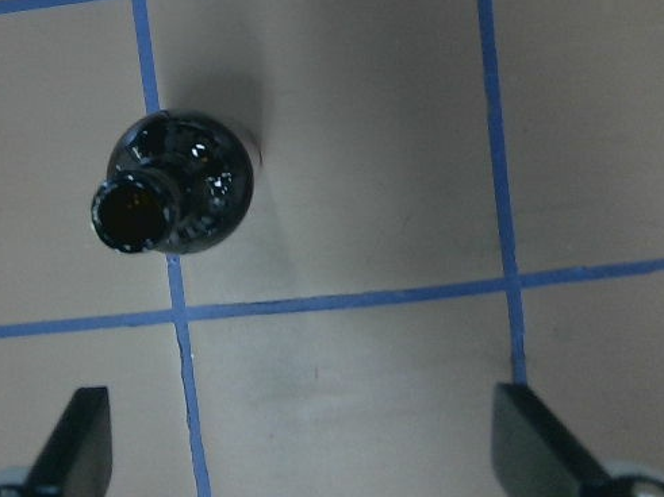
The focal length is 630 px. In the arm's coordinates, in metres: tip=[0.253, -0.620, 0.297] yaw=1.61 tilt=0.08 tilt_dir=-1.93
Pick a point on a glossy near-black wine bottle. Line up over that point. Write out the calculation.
Glossy near-black wine bottle: pixel (173, 196)
Going straight down, the gripper lands at: (296, 223)
Gap right in the picture ≈ -0.043 m
Gap up in the picture ≈ 0.046 m
Picture right, in the arm's axes = (cos(yaw), sin(yaw)) = (cos(1.61), sin(1.61)) = (-0.039, 0.999)
Picture up, in the arm's axes = (-sin(yaw), cos(yaw)) = (-0.999, -0.039)
Move = gap right × picture right + gap up × picture up = -0.043 × (-0.039, 0.999) + 0.046 × (-0.999, -0.039) = (-0.044, -0.045) m
Goal = tip + move = (0.253, -0.620) + (-0.044, -0.045) = (0.209, -0.665) m
Distance to move = √((-0.044)² + (-0.045)²) = 0.063 m
Already lined up (within 0.02 m)? 0.063 ≥ 0.02, so no
